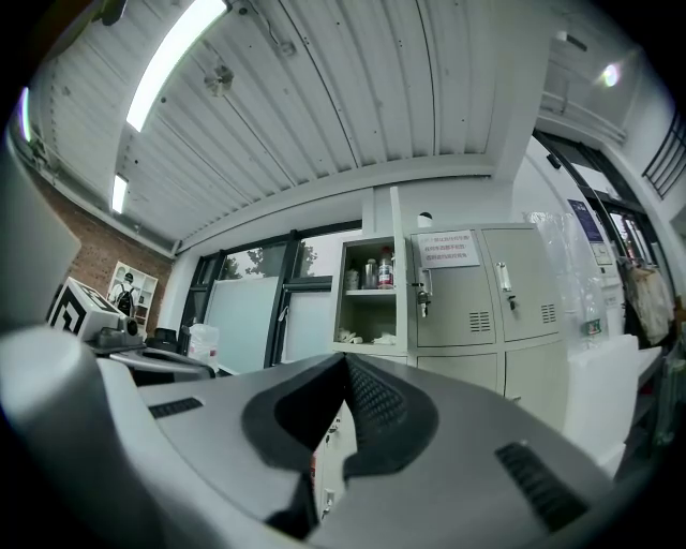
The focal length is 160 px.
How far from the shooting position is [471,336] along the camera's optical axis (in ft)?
1.383

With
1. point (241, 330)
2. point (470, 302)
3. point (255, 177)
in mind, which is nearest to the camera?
point (470, 302)

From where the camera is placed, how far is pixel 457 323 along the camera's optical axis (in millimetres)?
452

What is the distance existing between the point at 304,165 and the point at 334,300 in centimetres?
148.1

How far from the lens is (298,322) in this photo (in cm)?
153.0

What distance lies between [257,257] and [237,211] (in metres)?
0.775

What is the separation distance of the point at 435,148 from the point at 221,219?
304.7 centimetres

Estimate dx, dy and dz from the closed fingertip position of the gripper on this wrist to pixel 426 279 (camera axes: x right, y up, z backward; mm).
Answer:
(286, 39, -432)

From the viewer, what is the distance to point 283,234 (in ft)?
6.815

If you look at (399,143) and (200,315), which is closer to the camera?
(399,143)

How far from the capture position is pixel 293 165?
141.5cm

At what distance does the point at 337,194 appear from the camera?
5.008 feet

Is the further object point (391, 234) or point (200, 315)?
point (200, 315)

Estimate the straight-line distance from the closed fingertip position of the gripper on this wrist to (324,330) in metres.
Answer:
1.373

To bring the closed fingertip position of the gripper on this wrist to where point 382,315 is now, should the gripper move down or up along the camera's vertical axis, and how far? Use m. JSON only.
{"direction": "down", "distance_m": 0.187}

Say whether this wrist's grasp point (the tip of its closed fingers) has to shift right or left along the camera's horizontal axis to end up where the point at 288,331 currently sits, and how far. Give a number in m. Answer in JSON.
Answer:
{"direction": "left", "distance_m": 0.577}

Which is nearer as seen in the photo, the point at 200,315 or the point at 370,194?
the point at 370,194

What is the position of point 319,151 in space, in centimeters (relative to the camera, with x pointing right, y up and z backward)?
(-24.9, 114.5, -127.8)

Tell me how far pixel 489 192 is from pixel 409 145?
79.0 cm

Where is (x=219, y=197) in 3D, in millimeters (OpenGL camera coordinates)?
(-1741, 1059, -1751)

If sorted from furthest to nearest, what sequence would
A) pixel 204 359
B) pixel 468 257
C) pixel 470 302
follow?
1. pixel 204 359
2. pixel 468 257
3. pixel 470 302

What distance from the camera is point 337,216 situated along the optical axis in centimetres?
169.0

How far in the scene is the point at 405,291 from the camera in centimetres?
30.8

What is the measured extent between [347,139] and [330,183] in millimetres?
447

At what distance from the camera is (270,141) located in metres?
1.141

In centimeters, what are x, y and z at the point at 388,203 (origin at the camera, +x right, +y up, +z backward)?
(35.8, 62.1, -130.4)

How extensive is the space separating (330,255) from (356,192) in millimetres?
693
